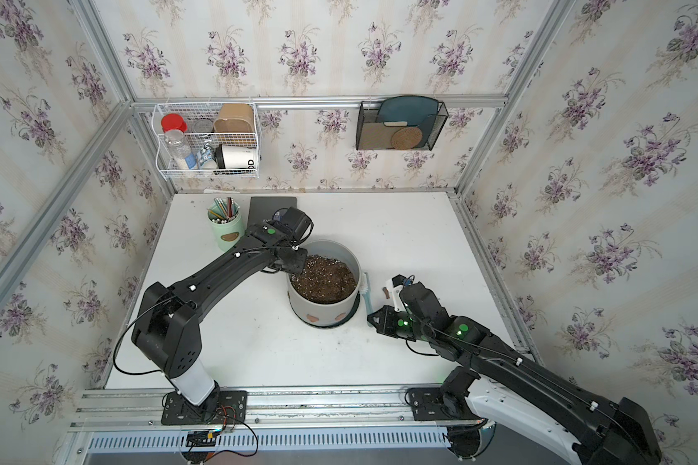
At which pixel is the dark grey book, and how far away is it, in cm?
(260, 207), 113.5 cm
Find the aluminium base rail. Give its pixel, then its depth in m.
(277, 421), 0.737 m
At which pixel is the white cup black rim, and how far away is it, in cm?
(226, 157), 94.9 cm
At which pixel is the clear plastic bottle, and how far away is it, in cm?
(177, 142), 85.9 cm
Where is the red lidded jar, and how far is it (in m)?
(172, 120), 0.938 m
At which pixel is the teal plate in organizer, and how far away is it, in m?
(412, 110), 0.938 m
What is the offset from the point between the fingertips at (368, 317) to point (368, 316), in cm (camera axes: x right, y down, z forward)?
0.0, -0.5, -0.6
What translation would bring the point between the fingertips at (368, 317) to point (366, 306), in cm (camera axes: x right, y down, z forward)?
0.1, -2.2, 2.6
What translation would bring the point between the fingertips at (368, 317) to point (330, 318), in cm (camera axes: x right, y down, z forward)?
-9.9, 0.6, 1.2
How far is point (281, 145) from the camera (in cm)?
111.6
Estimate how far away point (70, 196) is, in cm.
69.4
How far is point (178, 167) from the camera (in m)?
0.95
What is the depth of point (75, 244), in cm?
76.3
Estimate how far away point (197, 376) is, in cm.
57.3
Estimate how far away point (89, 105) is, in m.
0.81
